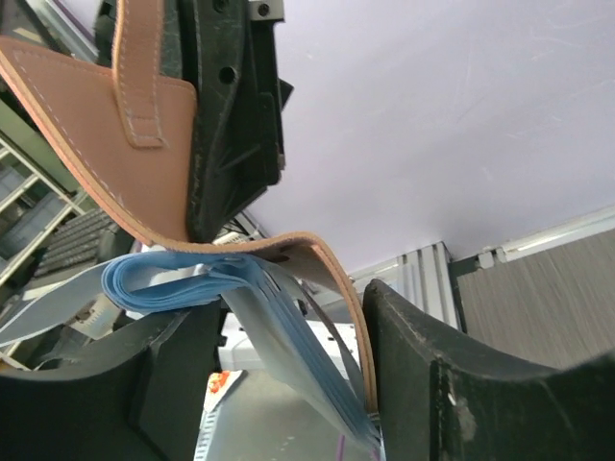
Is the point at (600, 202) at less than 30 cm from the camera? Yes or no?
No
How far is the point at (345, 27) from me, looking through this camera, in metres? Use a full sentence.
The estimated depth of the point at (345, 27) from the camera is 0.563 m.
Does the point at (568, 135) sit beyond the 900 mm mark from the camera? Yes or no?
No
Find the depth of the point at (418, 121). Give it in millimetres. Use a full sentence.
Looking through the camera, the point at (418, 121) is about 634 mm away.
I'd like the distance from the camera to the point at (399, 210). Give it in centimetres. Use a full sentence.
Seen from the camera, the point at (399, 210) lies at a depth of 74.6 cm.
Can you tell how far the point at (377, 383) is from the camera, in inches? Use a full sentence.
The camera is separated from the point at (377, 383) by 4.8 in.
